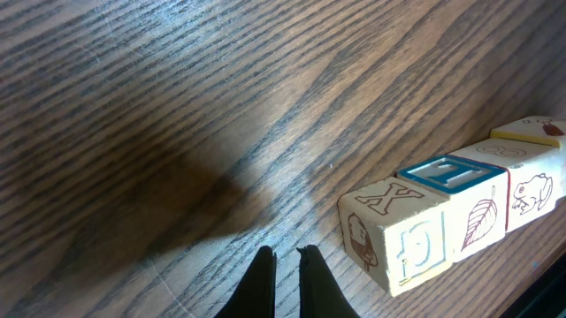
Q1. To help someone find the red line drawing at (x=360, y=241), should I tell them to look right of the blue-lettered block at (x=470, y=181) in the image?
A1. no

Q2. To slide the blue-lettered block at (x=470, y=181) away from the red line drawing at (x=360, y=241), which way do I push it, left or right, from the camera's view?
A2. right

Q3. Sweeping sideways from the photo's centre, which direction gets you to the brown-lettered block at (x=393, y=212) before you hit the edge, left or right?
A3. right

